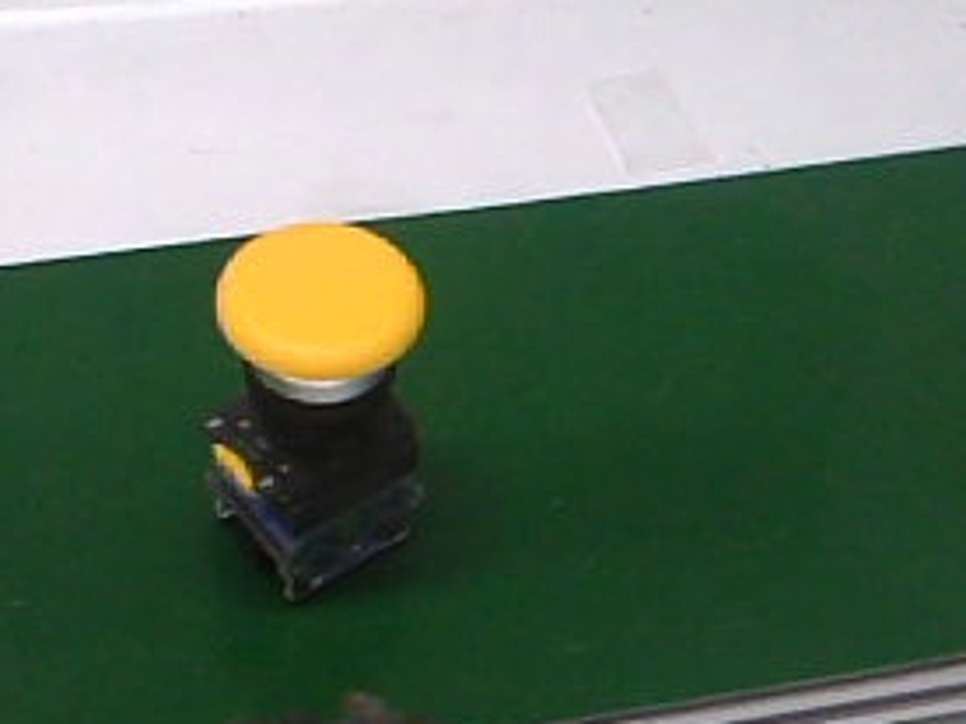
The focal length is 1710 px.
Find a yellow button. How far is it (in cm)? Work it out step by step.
Pixel: (316, 306)
Endpoints: (218, 302), (421, 302)
Span in the image = 421 - 218 = 203 px
Actual span ≈ 3.7 cm
Depth = focal length · actual span / span in the image = 1710 · 3.7 / 203 = 31.2 cm
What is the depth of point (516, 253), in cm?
42.6
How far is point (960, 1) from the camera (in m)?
0.612
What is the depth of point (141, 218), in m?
0.528
